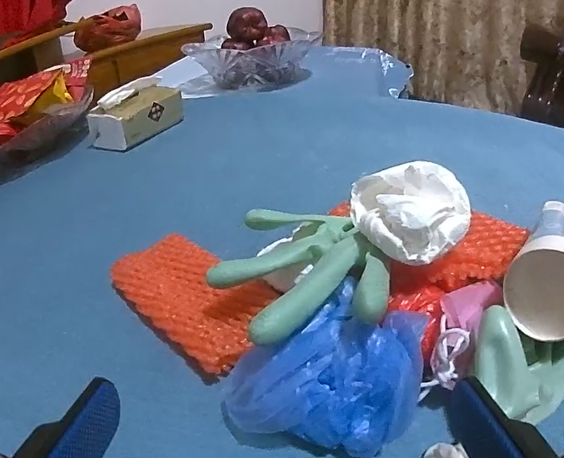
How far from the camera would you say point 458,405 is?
0.097 metres

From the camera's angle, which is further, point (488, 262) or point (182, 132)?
point (182, 132)

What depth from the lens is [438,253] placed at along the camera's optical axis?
0.178 meters

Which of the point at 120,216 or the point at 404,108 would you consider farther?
the point at 404,108

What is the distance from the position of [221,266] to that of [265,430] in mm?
87

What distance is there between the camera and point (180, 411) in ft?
0.628

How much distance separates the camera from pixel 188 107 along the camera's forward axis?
63.3 cm

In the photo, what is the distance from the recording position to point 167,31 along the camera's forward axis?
1.388 metres

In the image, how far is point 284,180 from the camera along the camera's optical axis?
0.391m

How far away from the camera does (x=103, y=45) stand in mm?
1234

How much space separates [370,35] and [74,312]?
2.476 m

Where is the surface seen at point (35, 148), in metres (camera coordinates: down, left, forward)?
(-0.132, 0.372, 0.523)

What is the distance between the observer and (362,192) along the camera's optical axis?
0.211 m

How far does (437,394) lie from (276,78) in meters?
0.635

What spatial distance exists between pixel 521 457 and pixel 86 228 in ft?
1.242

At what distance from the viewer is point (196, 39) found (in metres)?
1.426

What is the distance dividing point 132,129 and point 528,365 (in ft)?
1.659

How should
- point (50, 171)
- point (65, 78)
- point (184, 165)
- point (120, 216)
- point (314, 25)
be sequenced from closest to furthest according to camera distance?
point (120, 216) < point (184, 165) < point (50, 171) < point (65, 78) < point (314, 25)

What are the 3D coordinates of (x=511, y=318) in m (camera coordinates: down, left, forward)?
(0.040, -0.108, 0.165)

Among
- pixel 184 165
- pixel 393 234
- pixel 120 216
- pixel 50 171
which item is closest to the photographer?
pixel 393 234

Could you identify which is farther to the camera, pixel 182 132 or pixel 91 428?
pixel 182 132

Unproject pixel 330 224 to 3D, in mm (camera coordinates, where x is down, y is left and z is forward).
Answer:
(-3, -28, 231)

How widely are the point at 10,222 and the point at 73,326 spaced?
0.765 feet
